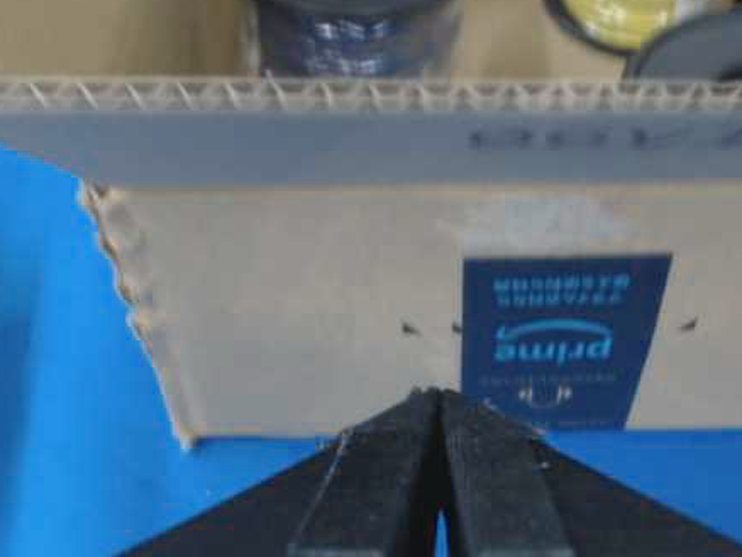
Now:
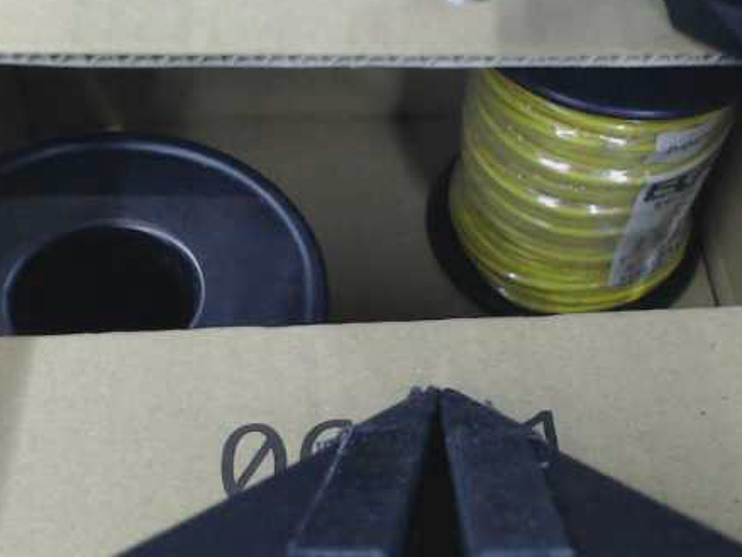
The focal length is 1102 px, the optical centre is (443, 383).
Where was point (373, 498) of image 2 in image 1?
on the gripper
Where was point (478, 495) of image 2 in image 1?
on the gripper
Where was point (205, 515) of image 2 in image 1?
on the gripper
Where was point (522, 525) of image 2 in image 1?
on the gripper
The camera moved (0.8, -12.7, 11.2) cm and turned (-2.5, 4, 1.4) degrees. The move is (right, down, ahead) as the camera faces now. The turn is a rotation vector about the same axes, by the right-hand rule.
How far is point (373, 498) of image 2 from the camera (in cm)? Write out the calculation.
In image 1: it moves with the camera, so can't triangulate
Depth by eye ~ 11.6 cm
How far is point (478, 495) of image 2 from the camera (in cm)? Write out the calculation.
In image 1: it moves with the camera, so can't triangulate
Depth by eye ~ 11.7 cm
